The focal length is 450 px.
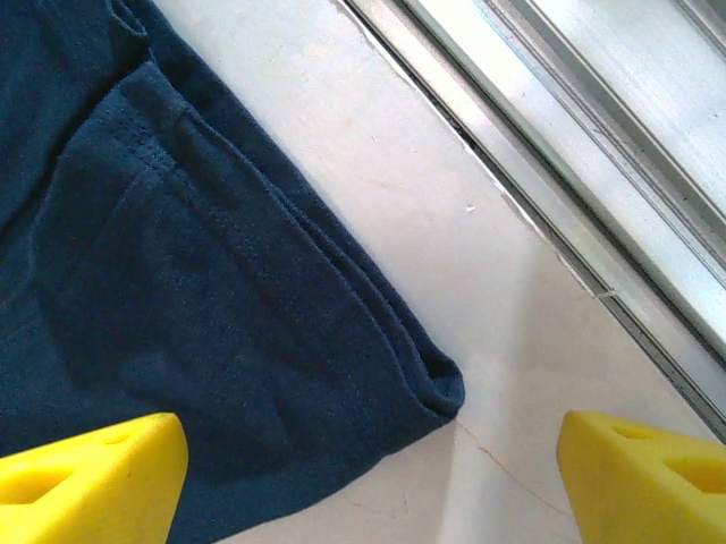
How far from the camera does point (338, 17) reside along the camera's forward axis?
0.12m

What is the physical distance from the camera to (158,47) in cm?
12.8

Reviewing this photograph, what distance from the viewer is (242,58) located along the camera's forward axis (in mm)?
127

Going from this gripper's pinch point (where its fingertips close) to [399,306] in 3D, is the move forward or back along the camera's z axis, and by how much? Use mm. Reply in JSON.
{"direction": "forward", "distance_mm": 35}

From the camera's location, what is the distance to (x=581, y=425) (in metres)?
0.09

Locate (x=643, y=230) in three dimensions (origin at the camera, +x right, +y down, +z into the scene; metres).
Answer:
(0.070, -0.010, 0.110)

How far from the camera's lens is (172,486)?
9.0 centimetres

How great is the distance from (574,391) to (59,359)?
17.8cm

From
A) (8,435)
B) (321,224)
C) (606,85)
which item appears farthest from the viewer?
(8,435)

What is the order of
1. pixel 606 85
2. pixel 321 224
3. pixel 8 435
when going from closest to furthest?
pixel 606 85
pixel 321 224
pixel 8 435

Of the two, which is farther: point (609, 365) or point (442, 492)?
point (442, 492)

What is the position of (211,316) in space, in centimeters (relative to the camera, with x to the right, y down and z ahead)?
(-4.9, 1.5, 14.4)

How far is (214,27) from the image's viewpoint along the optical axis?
0.13 m

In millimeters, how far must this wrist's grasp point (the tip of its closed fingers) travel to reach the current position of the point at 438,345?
46

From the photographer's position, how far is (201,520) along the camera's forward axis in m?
0.17

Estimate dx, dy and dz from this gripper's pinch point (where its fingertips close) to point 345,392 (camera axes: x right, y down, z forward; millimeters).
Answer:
(-7, 2, 44)

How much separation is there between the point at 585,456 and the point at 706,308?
0.06m

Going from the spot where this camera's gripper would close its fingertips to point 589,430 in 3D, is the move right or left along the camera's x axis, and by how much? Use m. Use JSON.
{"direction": "right", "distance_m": 0.040}

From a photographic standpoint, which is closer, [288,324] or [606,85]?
[606,85]

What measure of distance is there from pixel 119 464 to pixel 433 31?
0.382ft

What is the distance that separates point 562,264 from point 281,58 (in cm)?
9.5

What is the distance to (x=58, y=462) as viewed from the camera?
72 mm

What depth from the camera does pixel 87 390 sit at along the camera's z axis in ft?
0.54

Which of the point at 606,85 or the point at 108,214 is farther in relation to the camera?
the point at 108,214

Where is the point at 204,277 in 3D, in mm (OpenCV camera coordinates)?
(-51, 2, 142)

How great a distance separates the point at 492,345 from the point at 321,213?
62 mm

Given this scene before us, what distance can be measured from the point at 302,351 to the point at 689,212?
11.0cm
